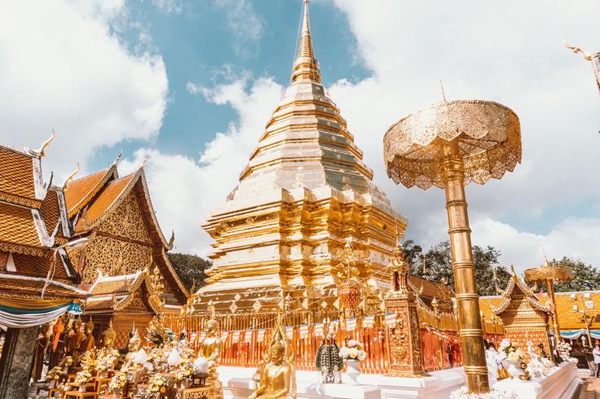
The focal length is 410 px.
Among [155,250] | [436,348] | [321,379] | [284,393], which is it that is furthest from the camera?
[155,250]

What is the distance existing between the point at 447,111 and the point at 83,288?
503 inches

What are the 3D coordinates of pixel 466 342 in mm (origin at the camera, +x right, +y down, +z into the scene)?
(1615, 1386, 3998)

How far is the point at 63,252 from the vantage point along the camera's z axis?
834cm

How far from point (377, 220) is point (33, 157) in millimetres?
8757

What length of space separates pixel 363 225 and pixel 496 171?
5753 millimetres

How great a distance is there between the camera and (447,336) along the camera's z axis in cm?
713

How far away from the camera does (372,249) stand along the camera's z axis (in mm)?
11430

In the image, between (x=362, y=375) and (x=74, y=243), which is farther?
(x=74, y=243)

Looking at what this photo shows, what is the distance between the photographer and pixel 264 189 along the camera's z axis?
11641 millimetres

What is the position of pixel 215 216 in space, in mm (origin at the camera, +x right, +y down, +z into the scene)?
(-2453, 486, 12000)

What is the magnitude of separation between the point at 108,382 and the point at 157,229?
11.4 meters

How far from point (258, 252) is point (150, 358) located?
5.39 m

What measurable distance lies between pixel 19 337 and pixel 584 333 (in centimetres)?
2493

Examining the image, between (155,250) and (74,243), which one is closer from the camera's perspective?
(74,243)

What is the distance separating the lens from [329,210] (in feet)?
34.9

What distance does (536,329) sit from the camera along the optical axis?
12.4m

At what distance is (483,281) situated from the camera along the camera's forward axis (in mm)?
39188

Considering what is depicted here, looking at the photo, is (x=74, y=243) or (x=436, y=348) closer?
(x=436, y=348)

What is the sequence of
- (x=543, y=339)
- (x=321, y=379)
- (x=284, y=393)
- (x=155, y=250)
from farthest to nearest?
(x=155, y=250) → (x=543, y=339) → (x=321, y=379) → (x=284, y=393)

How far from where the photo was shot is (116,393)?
5.39 metres

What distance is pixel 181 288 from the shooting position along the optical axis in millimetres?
16734

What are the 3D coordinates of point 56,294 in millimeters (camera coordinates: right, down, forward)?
(-4267, 1665, 7238)
